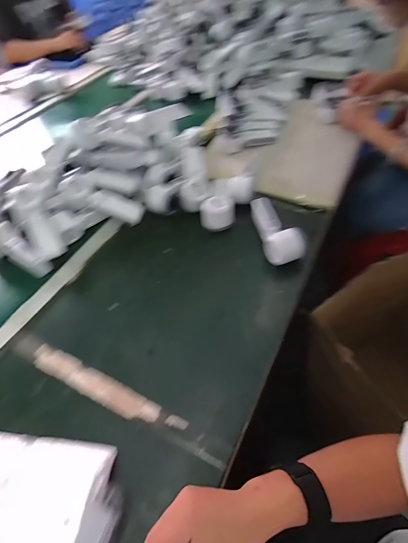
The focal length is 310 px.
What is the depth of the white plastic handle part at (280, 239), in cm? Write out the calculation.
Edge pixels: (264, 197), (288, 263)
True size ≈ 13.7 cm
Apparent size = √((288 − 264)² + (263 − 197)²) = 70 px
Distance = focal length × true size ÷ apparent size = 310 × 13.7 ÷ 70 = 60.7 cm
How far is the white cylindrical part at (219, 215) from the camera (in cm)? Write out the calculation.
Edge pixels: (217, 195), (217, 231)
True size ≈ 7.7 cm
Apparent size = 231 − 195 = 36 px
Distance = focal length × true size ÷ apparent size = 310 × 7.7 ÷ 36 = 66.3 cm
